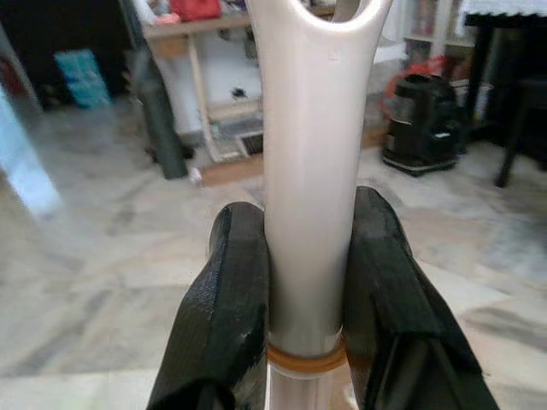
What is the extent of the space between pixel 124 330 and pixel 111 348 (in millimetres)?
59

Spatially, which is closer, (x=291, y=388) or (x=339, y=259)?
(x=339, y=259)

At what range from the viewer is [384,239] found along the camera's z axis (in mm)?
74

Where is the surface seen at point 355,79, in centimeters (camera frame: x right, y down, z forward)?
(1.4, -2.3, 6.3)

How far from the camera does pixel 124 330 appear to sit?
100.6cm

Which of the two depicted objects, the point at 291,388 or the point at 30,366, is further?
the point at 30,366

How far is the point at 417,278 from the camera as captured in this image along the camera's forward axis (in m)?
0.07

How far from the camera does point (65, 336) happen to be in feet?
3.30

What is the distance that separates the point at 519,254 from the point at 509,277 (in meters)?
0.12

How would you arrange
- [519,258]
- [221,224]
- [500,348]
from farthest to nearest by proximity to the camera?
[519,258] → [500,348] → [221,224]

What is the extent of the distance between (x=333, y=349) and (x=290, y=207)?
0.133ft

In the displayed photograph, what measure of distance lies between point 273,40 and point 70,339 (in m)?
1.19

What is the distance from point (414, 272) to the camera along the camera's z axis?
6.7cm

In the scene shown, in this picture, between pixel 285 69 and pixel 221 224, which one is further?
pixel 221 224

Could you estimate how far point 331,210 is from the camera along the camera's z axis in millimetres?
69

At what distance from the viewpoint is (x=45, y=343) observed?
0.99 m

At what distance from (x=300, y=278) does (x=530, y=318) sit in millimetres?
1121

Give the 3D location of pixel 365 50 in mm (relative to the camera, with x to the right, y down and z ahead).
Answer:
(16, -28, 62)

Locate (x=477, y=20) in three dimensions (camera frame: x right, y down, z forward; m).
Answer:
(0.785, -0.730, 1.350)

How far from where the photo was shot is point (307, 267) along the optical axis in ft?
0.24

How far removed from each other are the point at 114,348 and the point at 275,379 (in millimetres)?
1036

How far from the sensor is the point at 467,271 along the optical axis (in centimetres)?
106.4

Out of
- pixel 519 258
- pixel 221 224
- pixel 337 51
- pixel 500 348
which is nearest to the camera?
pixel 337 51
